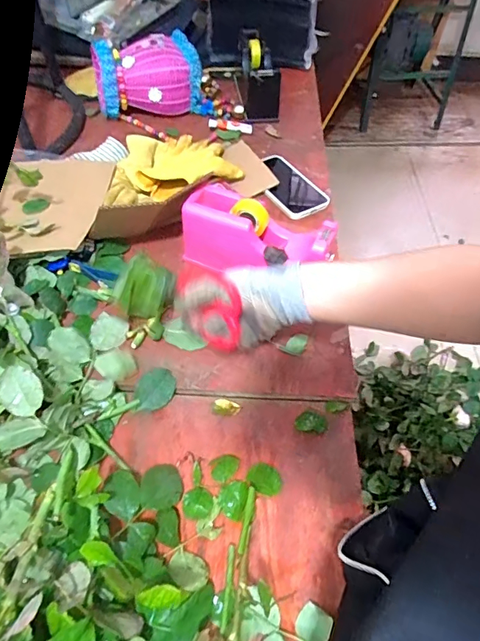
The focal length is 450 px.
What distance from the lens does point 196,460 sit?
472mm

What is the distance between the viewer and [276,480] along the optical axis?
0.46 m

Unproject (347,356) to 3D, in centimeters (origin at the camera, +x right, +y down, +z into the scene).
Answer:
(13.3, 4.4, 55.4)

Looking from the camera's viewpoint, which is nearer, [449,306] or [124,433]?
[449,306]

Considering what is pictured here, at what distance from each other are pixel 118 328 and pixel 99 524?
0.24 metres

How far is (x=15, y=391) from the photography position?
0.43 m

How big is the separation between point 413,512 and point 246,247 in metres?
0.35

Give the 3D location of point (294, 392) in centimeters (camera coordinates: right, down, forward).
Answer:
(6.3, 8.4, 52.6)

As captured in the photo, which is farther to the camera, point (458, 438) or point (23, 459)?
point (458, 438)

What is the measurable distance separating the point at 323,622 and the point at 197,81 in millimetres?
869

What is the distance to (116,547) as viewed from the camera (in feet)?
1.24

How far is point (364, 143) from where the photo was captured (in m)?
2.62

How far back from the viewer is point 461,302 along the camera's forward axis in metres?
0.37

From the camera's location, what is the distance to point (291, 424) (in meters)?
0.50

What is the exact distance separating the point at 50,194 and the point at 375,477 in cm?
103.1

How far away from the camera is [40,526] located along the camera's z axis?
13.48 inches

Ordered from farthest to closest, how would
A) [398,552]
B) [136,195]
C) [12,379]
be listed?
1. [136,195]
2. [12,379]
3. [398,552]

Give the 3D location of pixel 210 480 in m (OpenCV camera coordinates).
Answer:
(-0.031, 0.164, 0.460)

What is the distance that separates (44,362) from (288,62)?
2.935ft

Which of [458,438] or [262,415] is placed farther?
[458,438]

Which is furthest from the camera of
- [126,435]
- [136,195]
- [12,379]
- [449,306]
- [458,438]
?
[458,438]

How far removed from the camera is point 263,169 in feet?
2.52

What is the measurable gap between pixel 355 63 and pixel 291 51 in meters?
1.70
